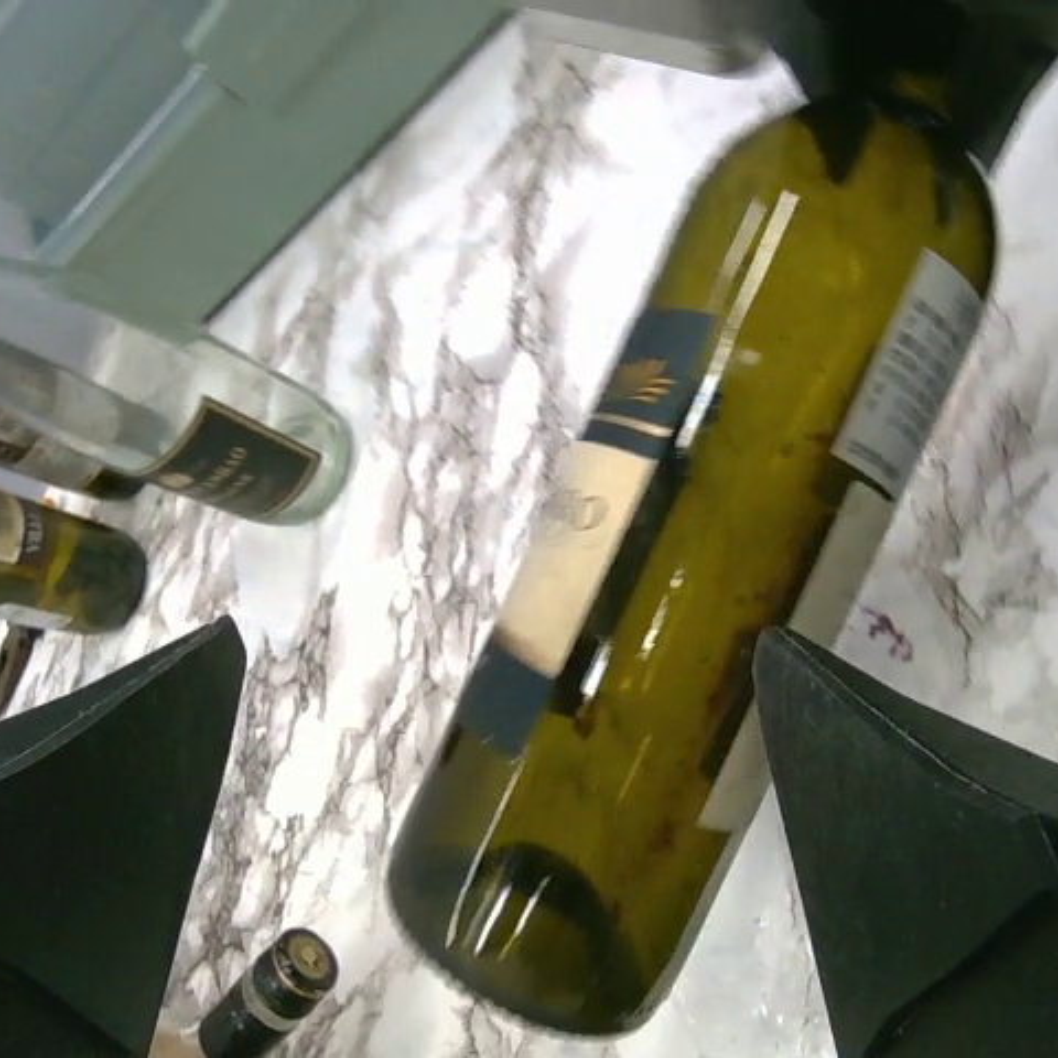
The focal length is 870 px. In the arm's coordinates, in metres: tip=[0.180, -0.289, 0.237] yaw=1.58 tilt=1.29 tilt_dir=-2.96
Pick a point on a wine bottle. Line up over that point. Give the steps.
Wine bottle: at (276, 992)
Where the gripper would land: (587, 683)
Gap right in the picture ≈ -0.186 m
Gap up in the picture ≈ -0.078 m
Picture right, in the arm's axes = (cos(yaw), sin(yaw)) = (cos(1.58), sin(1.58)) = (-0.009, 1.000)
Picture up, in the arm's axes = (-sin(yaw), cos(yaw)) = (-1.000, -0.009)
Move = gap right × picture right + gap up × picture up = -0.186 × (-0.009, 1.000) + (-0.078) × (-1.000, -0.009) = (0.080, -0.185) m
Goal = tip + move = (0.180, -0.289) + (0.080, -0.185) = (0.260, -0.474) m
Distance to move = √(0.080² + (-0.185)²) = 0.202 m
Lined up before moving (within 0.02 m)? 0.202 ≥ 0.02, so no
